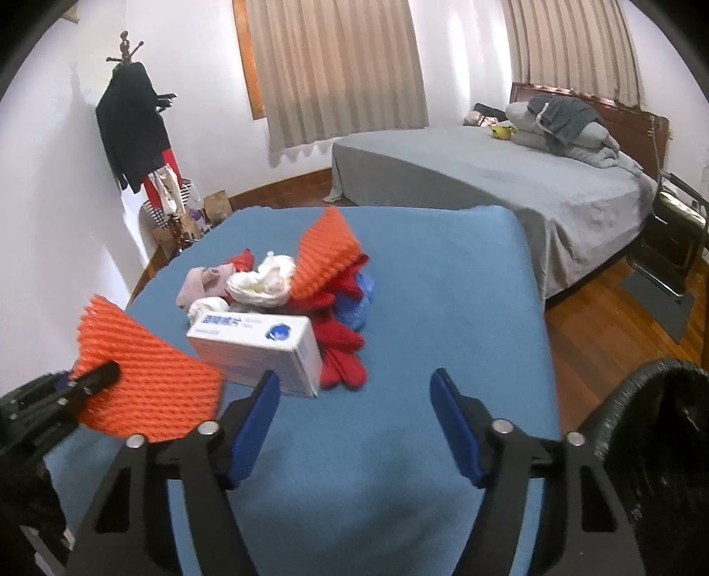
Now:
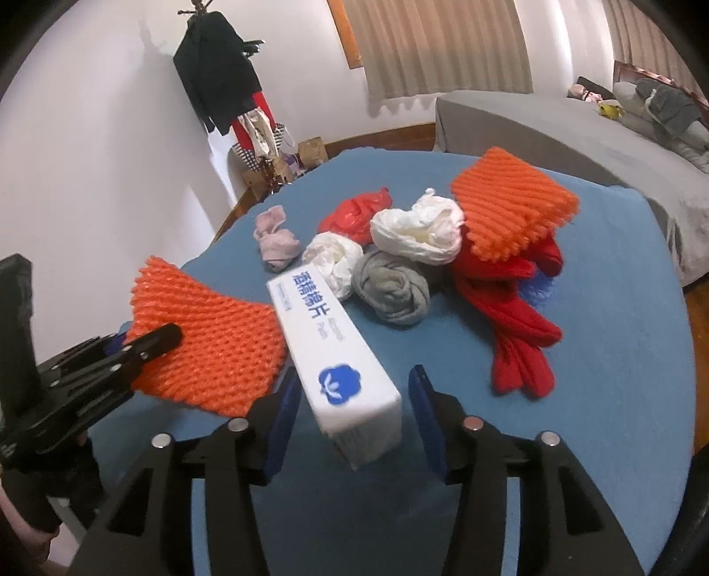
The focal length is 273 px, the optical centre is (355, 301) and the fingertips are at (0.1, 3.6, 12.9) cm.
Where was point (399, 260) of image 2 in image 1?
[249, 307]
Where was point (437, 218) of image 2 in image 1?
[267, 274]
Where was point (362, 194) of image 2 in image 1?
[233, 257]
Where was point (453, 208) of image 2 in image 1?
[282, 264]
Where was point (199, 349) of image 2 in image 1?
[136, 387]
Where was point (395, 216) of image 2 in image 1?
[240, 277]
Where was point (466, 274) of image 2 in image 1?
[296, 310]
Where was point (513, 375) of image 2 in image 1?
[331, 374]
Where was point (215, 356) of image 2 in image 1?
[151, 393]
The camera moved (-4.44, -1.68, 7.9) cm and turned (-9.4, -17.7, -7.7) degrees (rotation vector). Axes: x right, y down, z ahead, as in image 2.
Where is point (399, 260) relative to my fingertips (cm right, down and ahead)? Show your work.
Same point in image 1: (249, 307)
Lens distortion: too large to triangulate
Depth: about 16.1 cm
Right of the camera = (x - centre x) * depth / focal length = (399 - 355) * 16.1 / 273 = 2.6 cm
Down from the camera = (y - centre y) * depth / focal length = (260 - 301) * 16.1 / 273 = -2.4 cm
From the fingertips = (right, down, depth) - fingertips = (2.6, -2.4, 16.1) - (0.1, 3.6, 12.9) = (2.5, -6.0, 3.2) cm
If I closed now, would that point be between the fingertips? no
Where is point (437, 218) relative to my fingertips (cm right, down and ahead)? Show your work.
Same point in image 1: (267, 274)
Lens distortion: too large to triangulate
Depth: about 14.4 cm
Right of the camera: about 4.6 cm
Down from the camera: about -4.7 cm
From the fingertips = (right, down, depth) - fingertips = (4.6, -4.7, 14.4) - (0.1, 3.6, 12.9) = (4.5, -8.3, 1.5) cm
If I closed now, would that point be between the fingertips? no
